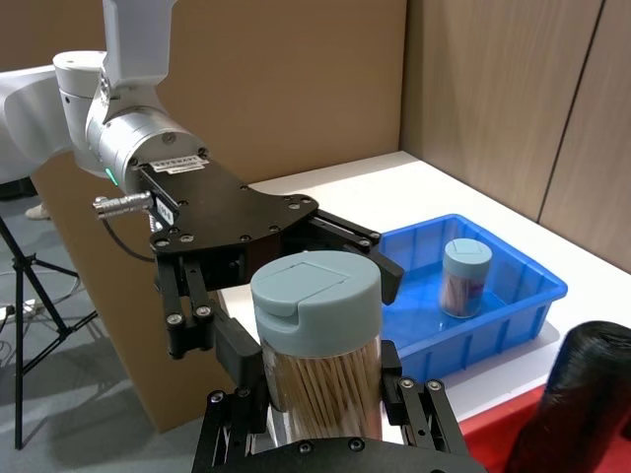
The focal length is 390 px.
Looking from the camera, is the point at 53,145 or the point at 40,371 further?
the point at 40,371

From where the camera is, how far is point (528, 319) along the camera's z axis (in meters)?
0.398

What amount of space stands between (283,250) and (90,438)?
45.34 inches

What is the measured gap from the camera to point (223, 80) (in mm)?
664

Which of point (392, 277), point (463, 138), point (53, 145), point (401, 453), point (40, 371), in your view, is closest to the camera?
point (401, 453)

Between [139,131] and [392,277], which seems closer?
[392,277]

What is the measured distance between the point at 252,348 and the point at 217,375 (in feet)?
3.111

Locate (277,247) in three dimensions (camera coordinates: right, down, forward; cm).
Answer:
(-1.7, 0.5, 18.6)

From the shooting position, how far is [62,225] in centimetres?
65.2

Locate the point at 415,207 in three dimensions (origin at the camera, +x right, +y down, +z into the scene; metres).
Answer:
(0.178, -0.052, 0.678)

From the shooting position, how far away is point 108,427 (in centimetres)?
105.2

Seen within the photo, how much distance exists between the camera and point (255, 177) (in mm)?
784

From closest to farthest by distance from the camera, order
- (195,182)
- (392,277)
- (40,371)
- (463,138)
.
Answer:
(392,277), (195,182), (463,138), (40,371)

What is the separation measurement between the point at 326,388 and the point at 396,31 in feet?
2.590

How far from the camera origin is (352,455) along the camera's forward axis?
0.110 metres

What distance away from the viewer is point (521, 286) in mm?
438

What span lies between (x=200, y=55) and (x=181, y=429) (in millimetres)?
919

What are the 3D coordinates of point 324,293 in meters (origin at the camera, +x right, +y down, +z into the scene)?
(0.004, 0.018, 0.124)

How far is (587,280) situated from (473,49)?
0.405 m

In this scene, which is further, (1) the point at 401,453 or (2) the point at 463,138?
(2) the point at 463,138

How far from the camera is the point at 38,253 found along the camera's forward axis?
1844mm

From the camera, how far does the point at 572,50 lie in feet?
1.646

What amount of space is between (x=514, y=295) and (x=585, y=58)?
31.9cm
